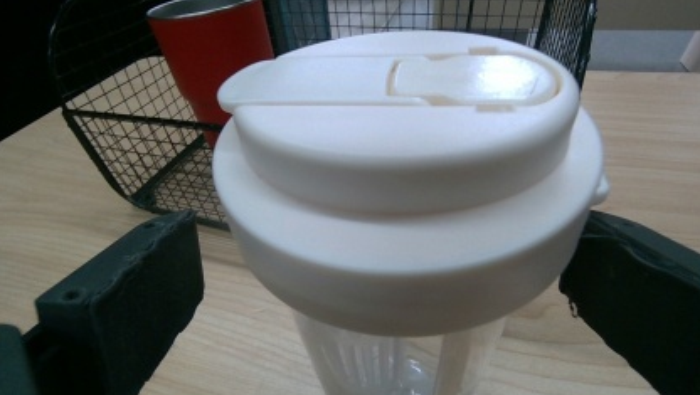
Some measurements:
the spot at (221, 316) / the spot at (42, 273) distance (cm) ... 17
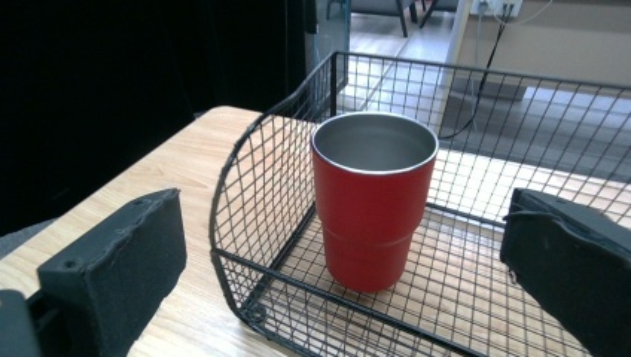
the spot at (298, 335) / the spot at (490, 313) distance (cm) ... 16
